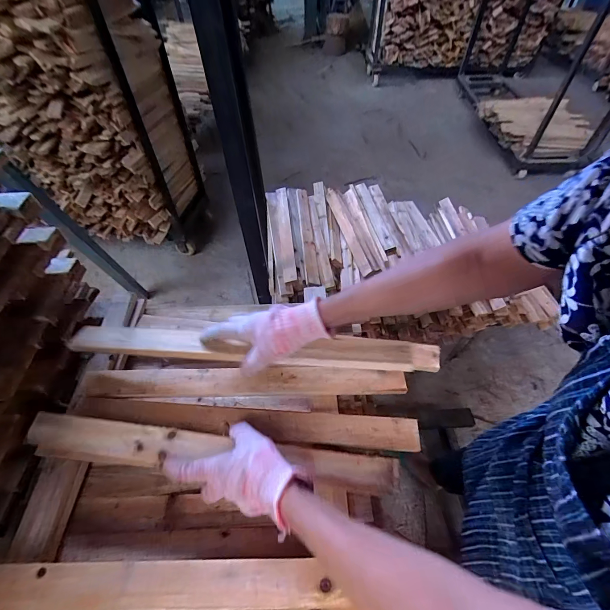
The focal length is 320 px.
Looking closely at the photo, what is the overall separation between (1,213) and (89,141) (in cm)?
102.2

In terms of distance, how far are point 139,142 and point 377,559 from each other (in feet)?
5.041

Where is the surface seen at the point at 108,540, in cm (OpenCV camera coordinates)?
(-25.7, 30.9, 42.4)

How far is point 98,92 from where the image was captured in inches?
44.30

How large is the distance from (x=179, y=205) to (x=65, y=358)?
1.245 meters

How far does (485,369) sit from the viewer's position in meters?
1.364

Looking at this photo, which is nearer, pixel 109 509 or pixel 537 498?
pixel 537 498

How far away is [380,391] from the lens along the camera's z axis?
49.5cm

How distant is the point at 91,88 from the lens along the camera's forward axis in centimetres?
111.0

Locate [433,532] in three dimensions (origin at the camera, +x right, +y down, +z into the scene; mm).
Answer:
(402, 714, 1015)

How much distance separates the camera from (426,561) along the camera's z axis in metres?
0.272

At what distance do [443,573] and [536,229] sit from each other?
29.9cm

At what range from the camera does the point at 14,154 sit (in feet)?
4.270

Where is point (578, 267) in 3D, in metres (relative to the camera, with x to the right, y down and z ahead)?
(0.211, -0.029, 0.250)

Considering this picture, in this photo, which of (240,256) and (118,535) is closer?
(118,535)

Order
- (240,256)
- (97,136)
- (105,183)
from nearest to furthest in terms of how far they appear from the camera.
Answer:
(97,136), (105,183), (240,256)

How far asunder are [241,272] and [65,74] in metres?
0.964

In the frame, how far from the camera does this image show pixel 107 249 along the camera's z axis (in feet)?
5.269

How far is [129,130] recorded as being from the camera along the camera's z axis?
1253 mm

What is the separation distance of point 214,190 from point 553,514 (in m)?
1.799

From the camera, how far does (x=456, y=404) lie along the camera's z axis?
4.189ft

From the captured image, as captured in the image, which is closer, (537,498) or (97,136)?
(537,498)

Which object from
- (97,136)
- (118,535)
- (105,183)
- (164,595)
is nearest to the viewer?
(164,595)
